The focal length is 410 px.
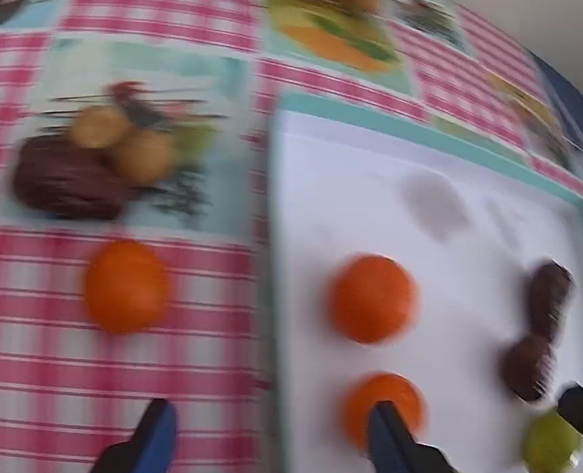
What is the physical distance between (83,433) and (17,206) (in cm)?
10.2

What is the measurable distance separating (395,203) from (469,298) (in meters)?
0.07

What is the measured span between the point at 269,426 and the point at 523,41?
602 mm

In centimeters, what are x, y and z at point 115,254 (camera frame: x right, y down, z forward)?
(-6.1, 0.5, 13.6)

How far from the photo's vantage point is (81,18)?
203mm

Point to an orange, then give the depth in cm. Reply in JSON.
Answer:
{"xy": [126, 286], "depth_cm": 13.2}

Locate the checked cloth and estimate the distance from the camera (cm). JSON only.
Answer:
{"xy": [153, 1], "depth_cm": 22.8}

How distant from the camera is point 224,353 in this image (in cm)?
16.4

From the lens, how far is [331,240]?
0.668 ft

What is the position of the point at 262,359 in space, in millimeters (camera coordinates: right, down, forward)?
(-12, 52, 169)

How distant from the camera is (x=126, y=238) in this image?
0.550 ft

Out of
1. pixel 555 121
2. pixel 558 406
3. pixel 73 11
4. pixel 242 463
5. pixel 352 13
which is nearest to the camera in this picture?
pixel 242 463

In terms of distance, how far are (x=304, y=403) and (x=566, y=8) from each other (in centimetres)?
60.7

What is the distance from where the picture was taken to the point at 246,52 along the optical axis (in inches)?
9.23

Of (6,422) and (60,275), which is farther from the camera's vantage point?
(60,275)

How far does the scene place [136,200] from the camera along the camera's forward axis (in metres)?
0.18

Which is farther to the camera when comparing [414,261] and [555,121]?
[555,121]

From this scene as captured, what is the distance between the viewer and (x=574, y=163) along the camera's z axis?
1.220 ft

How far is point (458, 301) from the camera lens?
0.22 m
